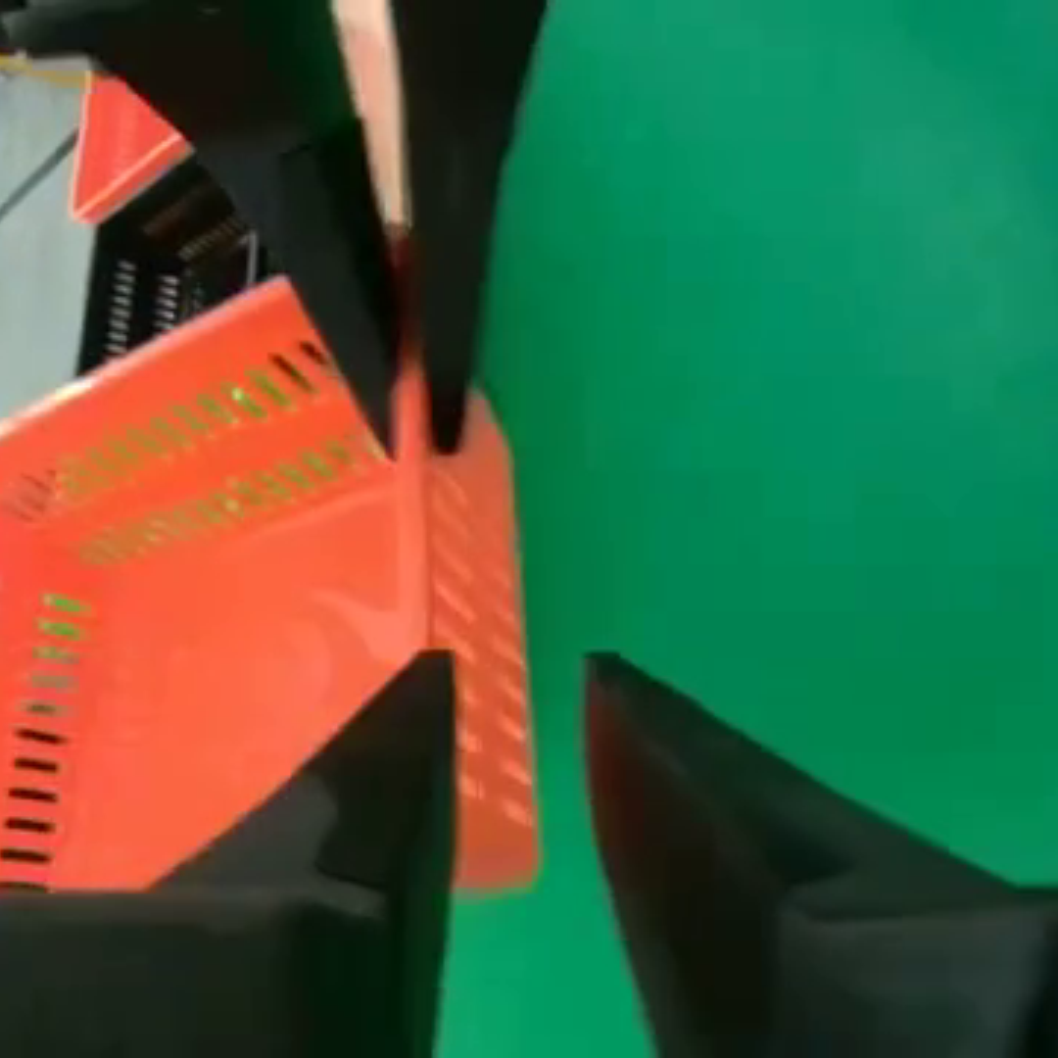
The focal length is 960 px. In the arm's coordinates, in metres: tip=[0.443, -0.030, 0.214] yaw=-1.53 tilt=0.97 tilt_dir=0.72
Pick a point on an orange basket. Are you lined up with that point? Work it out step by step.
Orange basket: pixel (174, 571)
Spot straight below the gripper: (1014, 806)
Offset right in the picture ≈ -0.148 m
Offset up in the picture ≈ 0.059 m
Picture right, in the arm's axes = (cos(yaw), sin(yaw)) = (cos(-1.53), sin(-1.53)) = (0.041, -0.999)
Picture up, in the arm's axes = (-sin(yaw), cos(yaw)) = (0.999, 0.041)
Move = offset right * picture right + offset up * picture up = -0.148 * (0.041, -0.999) + 0.059 * (0.999, 0.041) = (0.053, 0.150) m
Goal = tip + move = (0.443, -0.030) + (0.053, 0.150) = (0.496, 0.120) m
Length of the move = sqrt(0.053^2 + 0.150^2) = 0.159 m
Lined up (within 0.02 m)? 0.159 >= 0.02, so no
